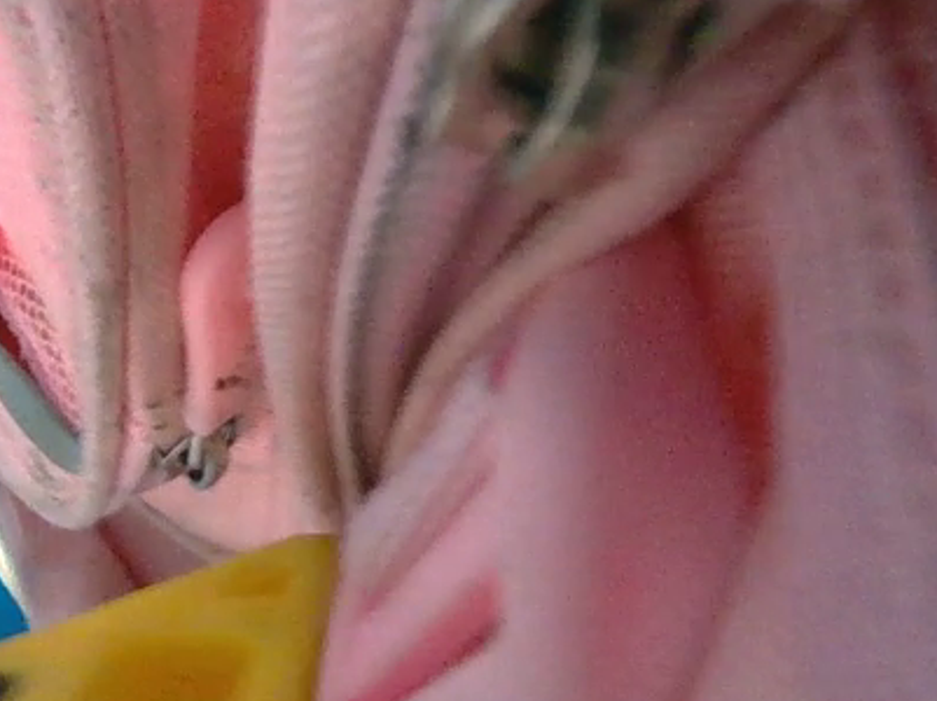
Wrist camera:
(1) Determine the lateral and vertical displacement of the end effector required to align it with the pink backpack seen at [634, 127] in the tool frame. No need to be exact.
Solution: 14 mm right, then 52 mm up
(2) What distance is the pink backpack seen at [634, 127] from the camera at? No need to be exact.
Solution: 61 mm
